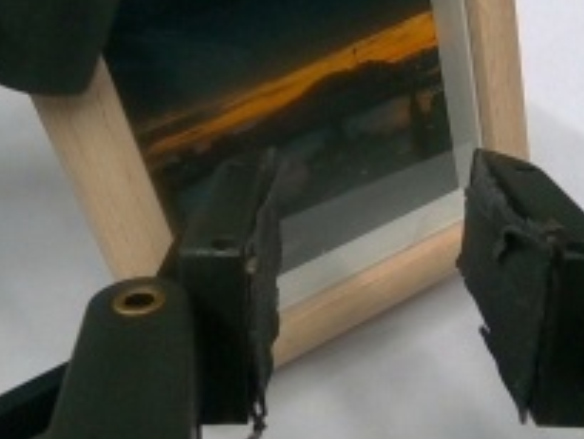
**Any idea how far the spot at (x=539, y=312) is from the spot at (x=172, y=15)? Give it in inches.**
3.7

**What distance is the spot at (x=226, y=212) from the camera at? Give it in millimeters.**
81

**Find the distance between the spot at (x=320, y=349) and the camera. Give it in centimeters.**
18.4

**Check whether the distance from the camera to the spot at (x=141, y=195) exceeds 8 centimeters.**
Yes

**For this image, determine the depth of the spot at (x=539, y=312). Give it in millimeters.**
76

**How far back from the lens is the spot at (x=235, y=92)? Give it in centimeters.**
13.5

